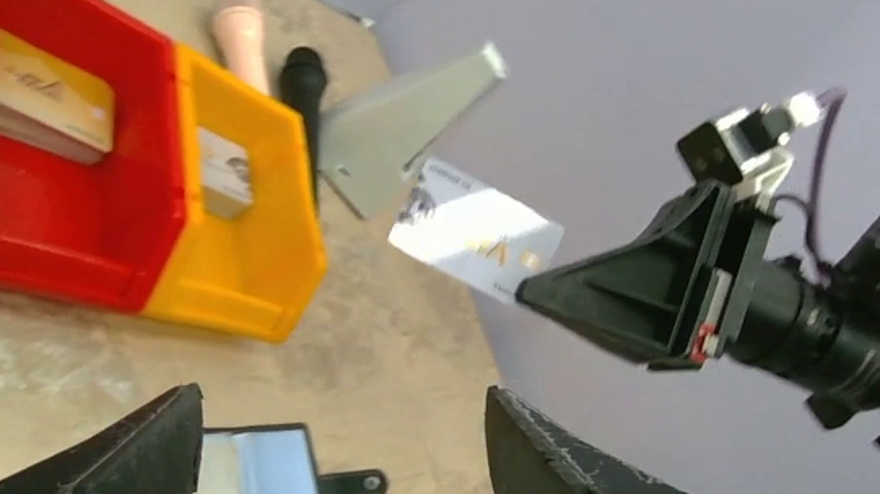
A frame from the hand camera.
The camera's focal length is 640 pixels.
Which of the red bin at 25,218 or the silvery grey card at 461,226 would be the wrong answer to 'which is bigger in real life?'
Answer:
the silvery grey card
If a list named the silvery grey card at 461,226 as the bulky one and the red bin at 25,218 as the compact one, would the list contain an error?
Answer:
yes
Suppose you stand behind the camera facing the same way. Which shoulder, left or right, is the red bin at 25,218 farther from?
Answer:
right
